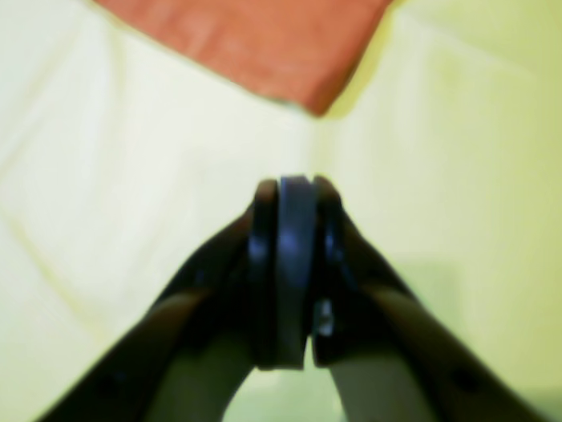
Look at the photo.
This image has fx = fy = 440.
Of the two, pixel <446, 84> and pixel <158, 347>, which one is farther back?

pixel <446, 84>

what is distance of the yellow cloth near <7, 169> to the camera

27.8 cm

